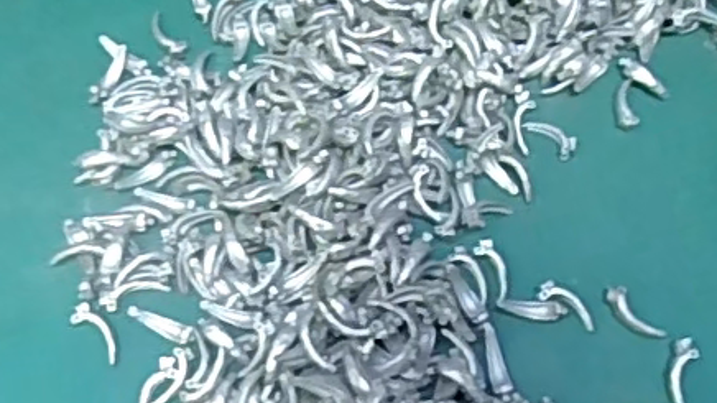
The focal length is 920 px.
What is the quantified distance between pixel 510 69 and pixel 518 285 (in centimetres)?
7.7

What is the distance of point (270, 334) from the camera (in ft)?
0.89

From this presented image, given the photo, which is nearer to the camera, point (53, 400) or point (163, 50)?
point (53, 400)

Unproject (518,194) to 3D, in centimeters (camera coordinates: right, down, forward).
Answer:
(5.2, -0.2, 29.8)

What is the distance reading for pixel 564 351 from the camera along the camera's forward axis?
0.915 feet

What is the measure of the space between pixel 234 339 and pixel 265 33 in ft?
0.36

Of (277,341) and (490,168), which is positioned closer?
(277,341)

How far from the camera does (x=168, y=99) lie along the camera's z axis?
1.003ft

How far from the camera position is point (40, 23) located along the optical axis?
0.32 metres

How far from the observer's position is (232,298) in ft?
0.92

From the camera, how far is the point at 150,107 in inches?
11.98

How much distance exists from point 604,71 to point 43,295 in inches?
7.83

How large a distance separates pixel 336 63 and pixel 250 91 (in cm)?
3.0

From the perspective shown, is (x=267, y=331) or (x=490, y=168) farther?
(x=490, y=168)

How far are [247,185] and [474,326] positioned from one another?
8.4cm

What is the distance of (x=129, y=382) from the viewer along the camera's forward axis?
0.892ft

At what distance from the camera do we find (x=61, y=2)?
1.063ft

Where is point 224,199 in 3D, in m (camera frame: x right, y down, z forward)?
(-0.042, -0.001, 0.291)

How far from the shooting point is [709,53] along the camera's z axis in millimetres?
324

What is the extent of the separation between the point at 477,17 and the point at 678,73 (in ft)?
0.24

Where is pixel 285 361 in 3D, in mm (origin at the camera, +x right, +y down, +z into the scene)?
(-21, 46, 268)
